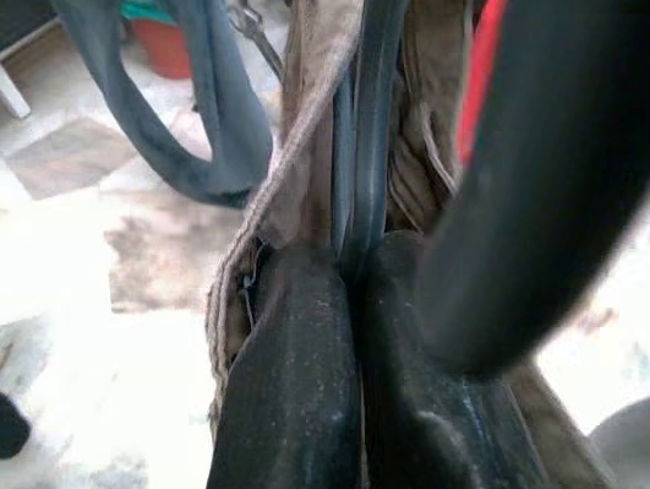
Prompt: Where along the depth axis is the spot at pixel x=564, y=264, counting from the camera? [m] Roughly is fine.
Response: 0.07 meters

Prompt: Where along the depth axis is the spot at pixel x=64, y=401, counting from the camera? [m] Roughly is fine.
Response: 0.87 meters

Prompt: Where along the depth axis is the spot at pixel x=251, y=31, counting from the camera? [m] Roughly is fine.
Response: 0.99 meters

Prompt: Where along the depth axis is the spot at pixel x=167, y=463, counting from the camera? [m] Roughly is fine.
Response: 0.81 meters

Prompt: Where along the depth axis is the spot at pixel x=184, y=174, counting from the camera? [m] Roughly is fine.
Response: 1.07 meters

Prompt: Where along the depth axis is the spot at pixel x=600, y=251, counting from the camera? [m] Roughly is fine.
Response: 0.07 meters

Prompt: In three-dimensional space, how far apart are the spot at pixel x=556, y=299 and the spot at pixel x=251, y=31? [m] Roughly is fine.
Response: 1.04 meters

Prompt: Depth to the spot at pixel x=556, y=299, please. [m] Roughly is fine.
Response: 0.07 meters

